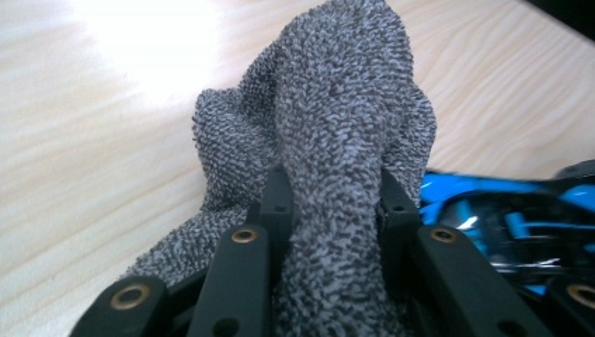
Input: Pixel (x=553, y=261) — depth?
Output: Estimated at 129 millimetres.
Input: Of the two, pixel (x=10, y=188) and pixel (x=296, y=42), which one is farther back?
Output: My answer is pixel (x=10, y=188).
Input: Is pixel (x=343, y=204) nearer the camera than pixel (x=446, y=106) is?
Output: Yes
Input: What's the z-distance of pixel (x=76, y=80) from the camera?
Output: I'd estimate 173 millimetres.
